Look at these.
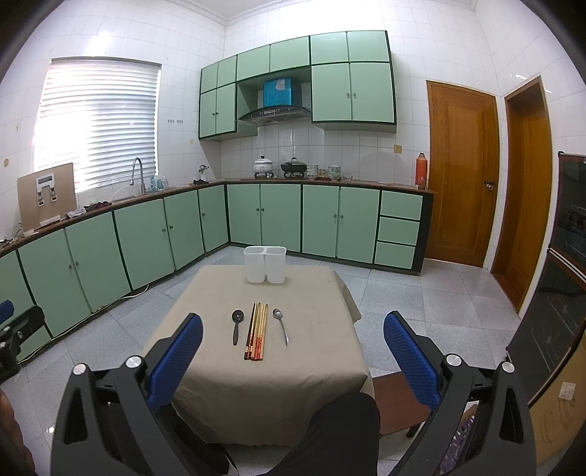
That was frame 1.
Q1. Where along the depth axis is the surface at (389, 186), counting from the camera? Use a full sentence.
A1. The surface at (389, 186) lies at roughly 5.7 feet from the camera.

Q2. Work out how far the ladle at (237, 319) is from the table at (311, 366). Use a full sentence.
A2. The segment joining the ladle at (237, 319) and the table at (311, 366) has a length of 0.9 feet.

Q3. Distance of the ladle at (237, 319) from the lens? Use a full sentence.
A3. The camera is separated from the ladle at (237, 319) by 2.0 feet.

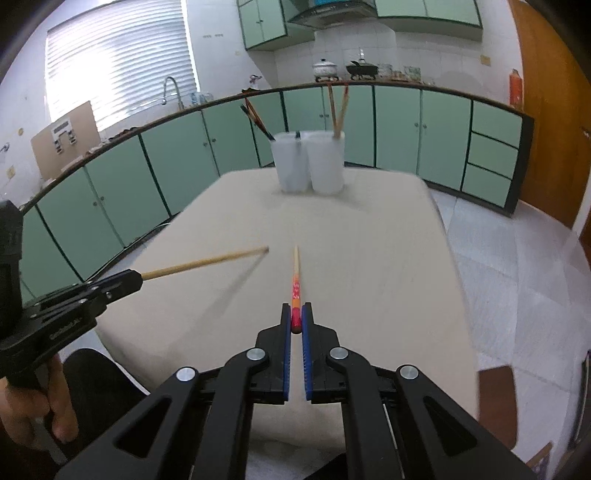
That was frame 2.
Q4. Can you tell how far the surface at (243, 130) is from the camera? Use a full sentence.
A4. The surface at (243, 130) appears at a camera distance of 5.6 feet.

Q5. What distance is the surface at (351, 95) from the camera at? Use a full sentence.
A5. The surface at (351, 95) lies at roughly 4.7 feet from the camera.

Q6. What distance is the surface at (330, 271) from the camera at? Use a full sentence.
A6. The depth of the surface at (330, 271) is 1.0 feet.

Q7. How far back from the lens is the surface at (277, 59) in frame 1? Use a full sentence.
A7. Along the camera's viewing axis, the surface at (277, 59) in frame 1 is 5.7 feet out.

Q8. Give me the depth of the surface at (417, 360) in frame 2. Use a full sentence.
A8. The estimated depth of the surface at (417, 360) in frame 2 from the camera is 0.6 feet.

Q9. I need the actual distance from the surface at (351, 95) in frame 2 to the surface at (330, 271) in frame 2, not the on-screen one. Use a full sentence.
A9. The distance of the surface at (351, 95) in frame 2 from the surface at (330, 271) in frame 2 is about 5.7 feet.

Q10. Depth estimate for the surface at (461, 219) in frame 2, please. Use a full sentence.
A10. The depth of the surface at (461, 219) in frame 2 is 3.8 feet.

